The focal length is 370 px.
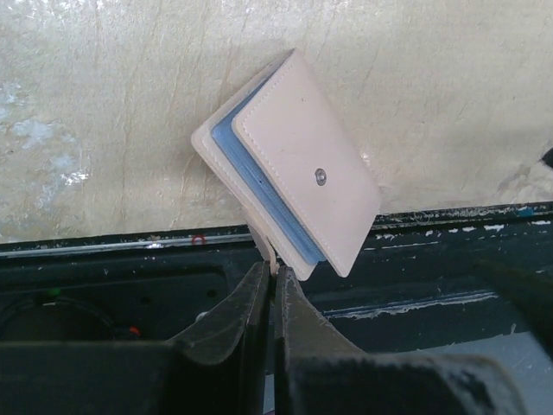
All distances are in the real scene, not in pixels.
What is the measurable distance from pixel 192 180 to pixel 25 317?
11.4cm

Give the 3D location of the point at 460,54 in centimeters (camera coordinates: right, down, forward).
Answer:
(11.3, -9.3, 22.1)

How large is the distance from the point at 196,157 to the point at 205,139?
54mm

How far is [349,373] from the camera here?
31mm

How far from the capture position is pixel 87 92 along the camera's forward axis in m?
0.191

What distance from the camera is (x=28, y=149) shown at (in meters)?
0.196

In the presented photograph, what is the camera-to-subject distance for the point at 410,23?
20.8cm

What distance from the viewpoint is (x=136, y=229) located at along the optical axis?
22.5 centimetres

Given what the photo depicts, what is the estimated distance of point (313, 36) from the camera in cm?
20.1

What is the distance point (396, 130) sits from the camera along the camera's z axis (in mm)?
232

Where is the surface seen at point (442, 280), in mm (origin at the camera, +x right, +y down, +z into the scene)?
(132, 58, 286)

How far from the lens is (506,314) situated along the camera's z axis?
1.019 feet

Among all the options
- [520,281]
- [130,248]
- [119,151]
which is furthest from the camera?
[130,248]

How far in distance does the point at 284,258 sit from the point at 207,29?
0.123m

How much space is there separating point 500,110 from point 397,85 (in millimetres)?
81

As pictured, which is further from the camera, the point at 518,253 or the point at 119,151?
the point at 518,253

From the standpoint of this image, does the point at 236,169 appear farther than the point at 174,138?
No
